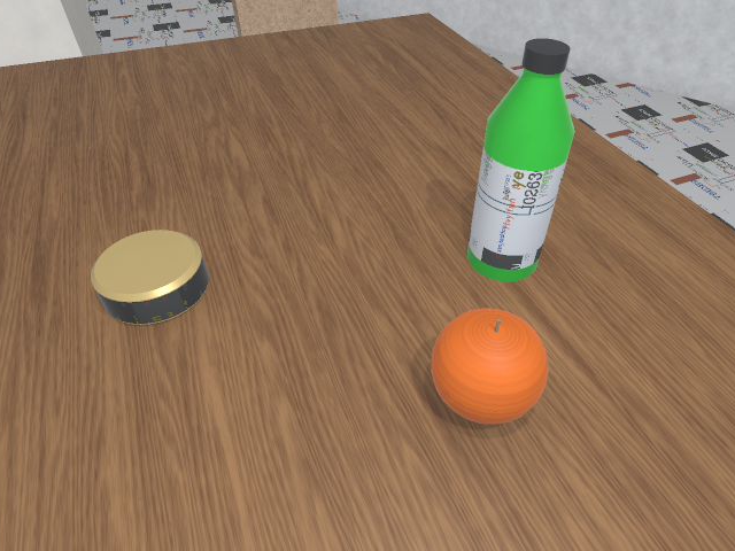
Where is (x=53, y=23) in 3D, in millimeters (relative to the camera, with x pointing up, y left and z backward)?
(592, 735, -1270)

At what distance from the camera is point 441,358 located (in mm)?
333

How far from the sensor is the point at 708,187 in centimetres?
179.7

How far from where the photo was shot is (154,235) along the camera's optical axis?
45.6 centimetres

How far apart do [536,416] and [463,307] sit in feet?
0.366

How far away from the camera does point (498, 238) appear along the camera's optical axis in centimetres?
42.7

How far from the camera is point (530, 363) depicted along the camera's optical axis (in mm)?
316

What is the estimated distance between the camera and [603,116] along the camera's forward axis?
2.185m

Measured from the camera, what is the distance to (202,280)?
44.3 centimetres

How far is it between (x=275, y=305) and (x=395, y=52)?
0.563m

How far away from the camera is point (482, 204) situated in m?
0.422

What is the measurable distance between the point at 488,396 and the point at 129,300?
0.276m

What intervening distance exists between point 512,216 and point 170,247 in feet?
0.928

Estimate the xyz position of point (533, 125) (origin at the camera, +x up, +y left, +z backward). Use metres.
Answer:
(0.105, -0.117, -0.360)

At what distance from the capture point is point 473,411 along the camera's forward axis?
324mm

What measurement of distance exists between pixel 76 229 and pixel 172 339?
0.189 metres

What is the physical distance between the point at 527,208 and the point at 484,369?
15.0 cm

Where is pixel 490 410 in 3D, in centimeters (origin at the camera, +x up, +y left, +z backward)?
(-8.4, -7.7, -31.8)
